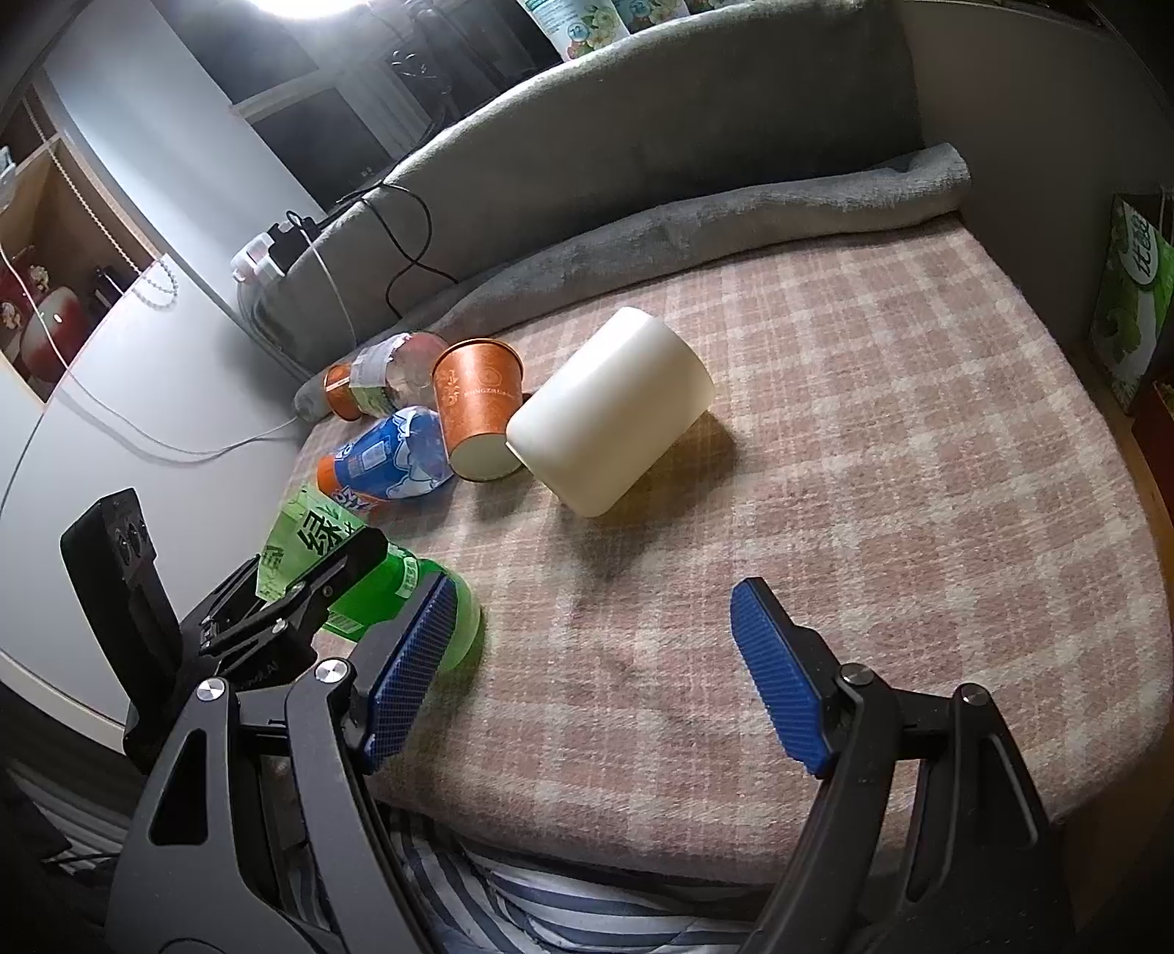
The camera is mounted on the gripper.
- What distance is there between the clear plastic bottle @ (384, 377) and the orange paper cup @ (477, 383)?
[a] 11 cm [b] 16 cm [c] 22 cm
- a
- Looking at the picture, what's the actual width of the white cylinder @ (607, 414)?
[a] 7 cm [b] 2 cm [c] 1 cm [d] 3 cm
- a
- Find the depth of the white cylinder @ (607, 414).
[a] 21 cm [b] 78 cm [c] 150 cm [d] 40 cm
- a
